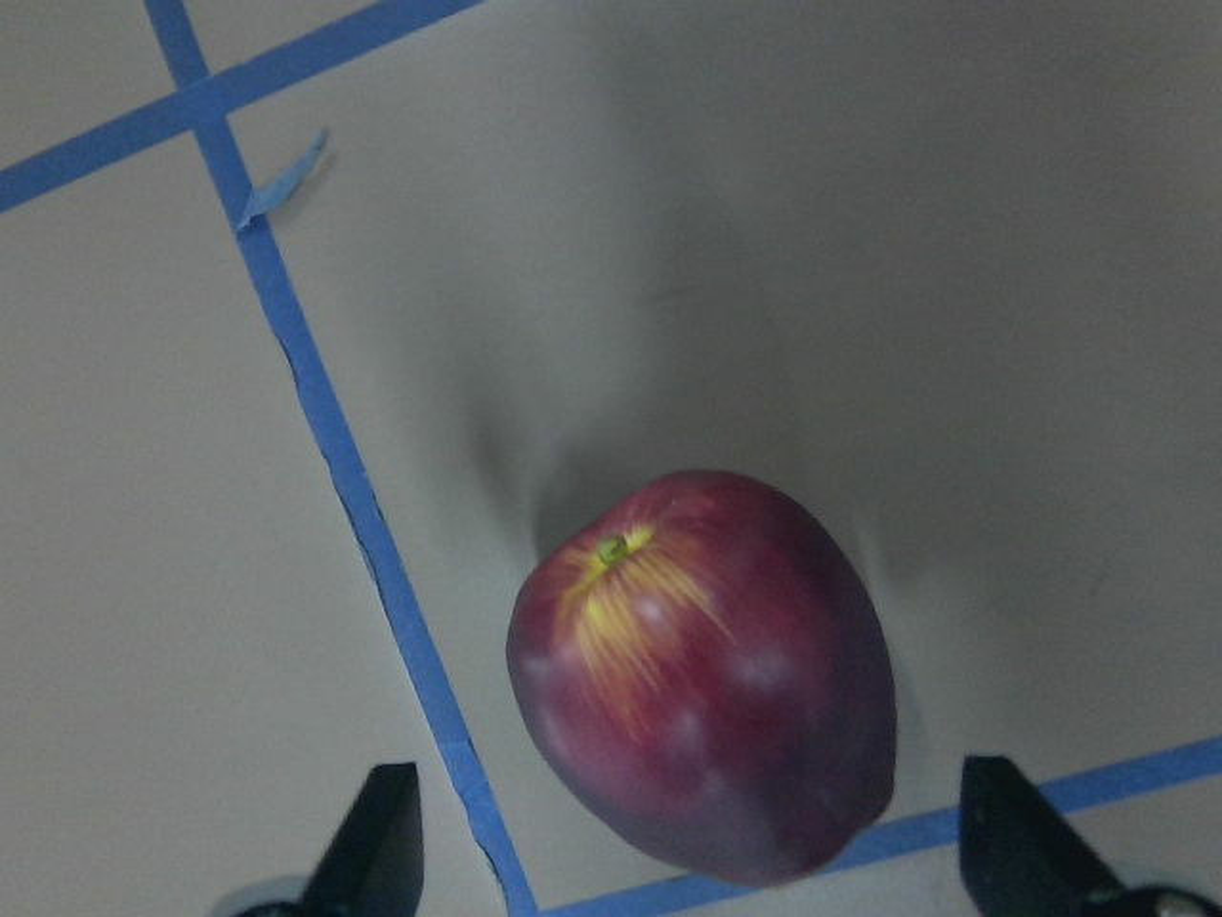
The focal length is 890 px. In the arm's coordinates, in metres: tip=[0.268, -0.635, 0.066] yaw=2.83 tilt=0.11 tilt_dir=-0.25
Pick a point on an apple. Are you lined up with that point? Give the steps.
Apple: pixel (711, 673)
Spot straight below the gripper: (685, 769)
Gap right in the image ≈ 0.005 m
Gap up in the image ≈ 0.017 m
Image right, in the arm's axes = (cos(yaw), sin(yaw)) = (cos(2.83), sin(2.83)) = (-0.952, 0.307)
Image up, in the arm's axes = (-sin(yaw), cos(yaw)) = (-0.307, -0.952)
Move = gap right * image right + gap up * image up = 0.005 * (-0.952, 0.307) + 0.017 * (-0.307, -0.952) = (-0.010, -0.015) m
Target = tip + move = (0.268, -0.635) + (-0.010, -0.015) = (0.258, -0.650) m
Distance to move = sqrt((-0.010)^2 + (-0.015)^2) = 0.018 m
Lined up (within 0.02 m)? 0.018 < 0.02, so yes
